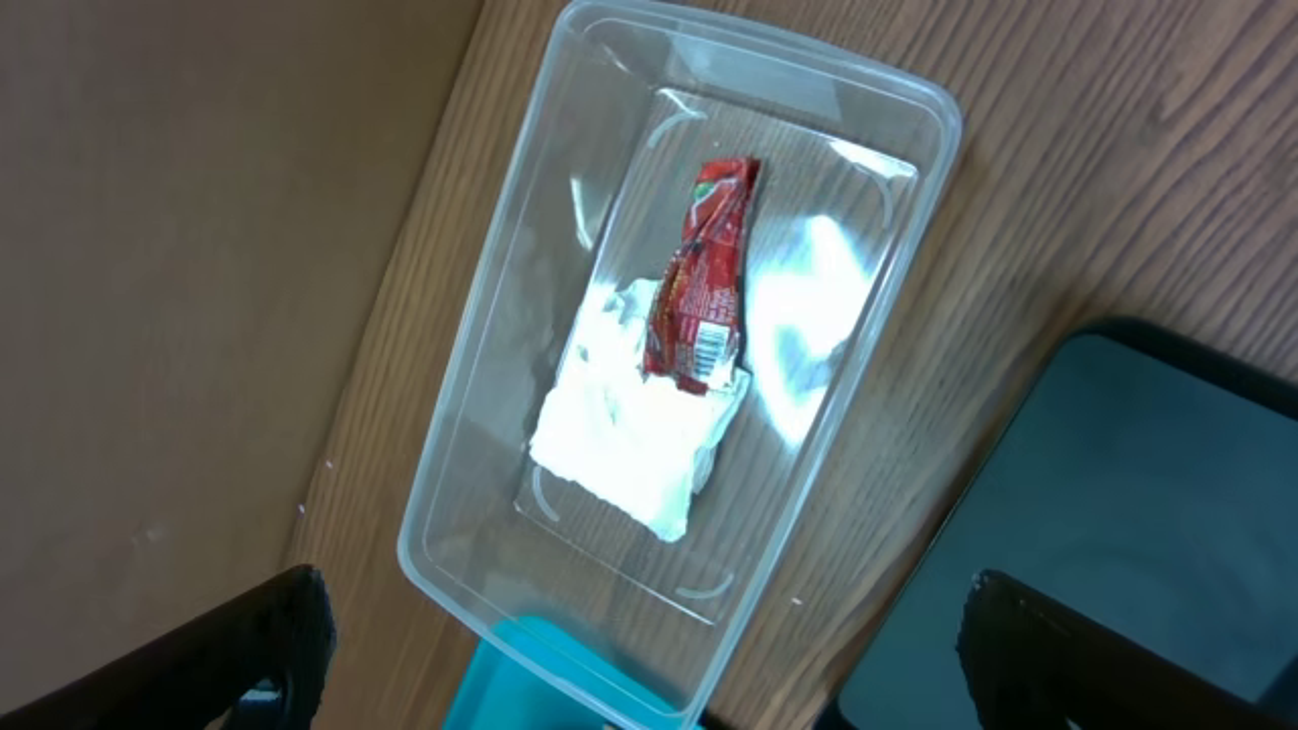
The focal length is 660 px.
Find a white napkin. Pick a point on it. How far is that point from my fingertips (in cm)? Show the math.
Where the fingertips would meet: pixel (641, 604), depth: about 9.5 cm
White napkin: pixel (629, 432), depth: about 40.2 cm
Forward = object depth - fingertip depth = 40.2 - 9.5 = 30.7 cm
Right of the fingertips: about -0.8 cm
Down from the fingertips: about 0.8 cm
Distance = sqrt(forward^2 + right^2 + down^2) = sqrt(30.7^2 + (-0.8)^2 + 0.8^2) = 30.7 cm
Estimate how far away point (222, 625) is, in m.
0.073
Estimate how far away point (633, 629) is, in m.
0.423
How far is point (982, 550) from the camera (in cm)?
34.0
